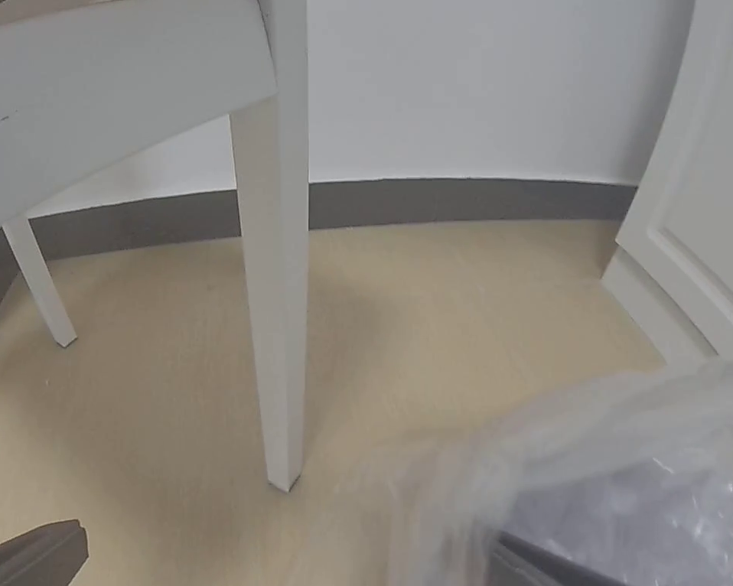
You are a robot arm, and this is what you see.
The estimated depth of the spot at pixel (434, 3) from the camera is 0.535 meters.
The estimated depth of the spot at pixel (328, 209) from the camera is 0.706 meters.
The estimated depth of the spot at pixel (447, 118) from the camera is 0.664 meters.
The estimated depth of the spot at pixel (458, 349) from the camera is 0.538 meters.
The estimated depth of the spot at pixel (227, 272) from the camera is 0.603 meters.
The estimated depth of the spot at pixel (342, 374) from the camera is 0.479 meters.
